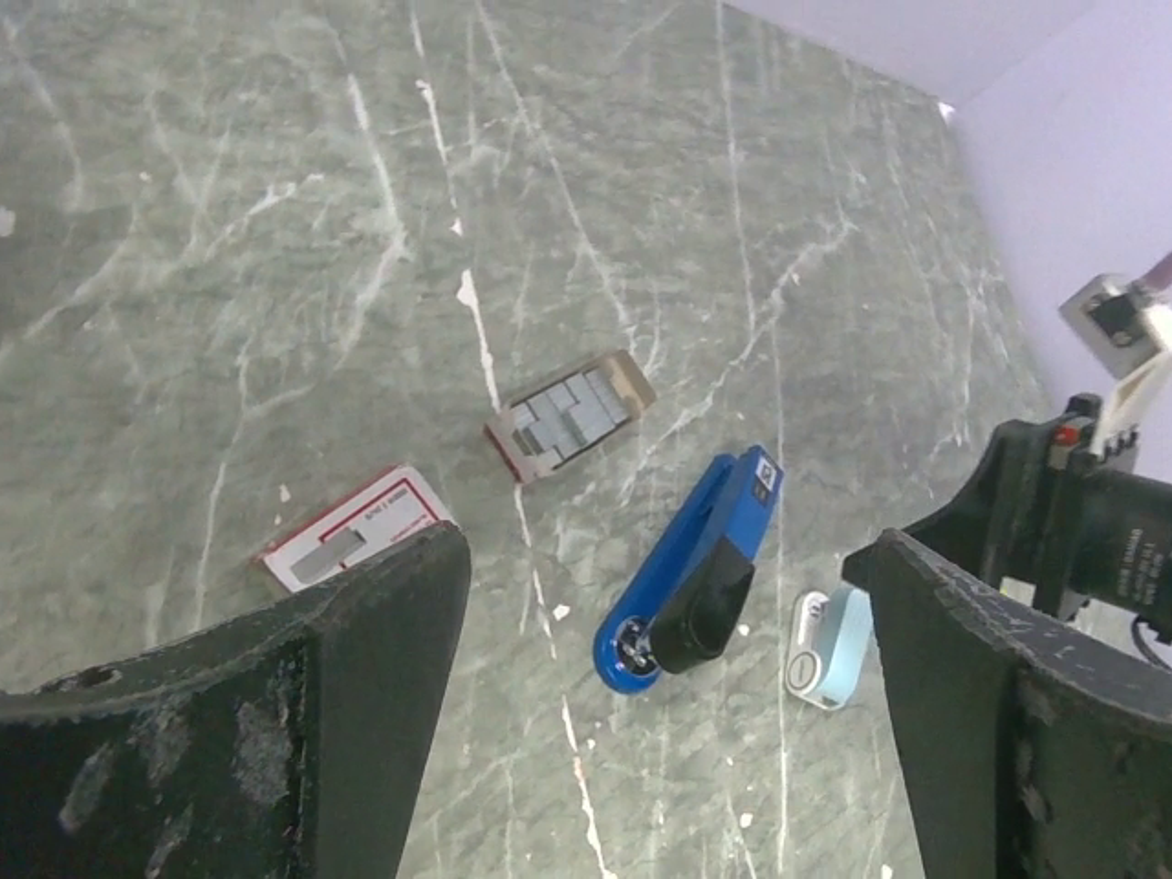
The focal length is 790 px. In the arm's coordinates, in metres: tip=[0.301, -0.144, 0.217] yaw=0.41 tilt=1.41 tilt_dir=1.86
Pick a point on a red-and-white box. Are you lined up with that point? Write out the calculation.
Red-and-white box: at (394, 508)
Where the gripper would land, going straight down: (337, 690)
Error right in the image: about 0.003 m
Error up in the image: about 0.070 m
Image right, in the arm's axes = (cos(yaw), sin(yaw)) = (cos(0.41), sin(0.41)) = (0.917, 0.399)
Image up, in the arm's axes = (-sin(yaw), cos(yaw)) = (-0.399, 0.917)
Move = error right * image right + error up * image up = 0.003 * (0.917, 0.399) + 0.070 * (-0.399, 0.917) = (-0.025, 0.065) m
New position = tip + move = (0.301, -0.144) + (-0.025, 0.065) = (0.276, -0.079) m
Distance to move = sqrt((-0.025)^2 + 0.065^2) = 0.070 m
Lined up (within 0.02 m)? 0.070 >= 0.02, so no
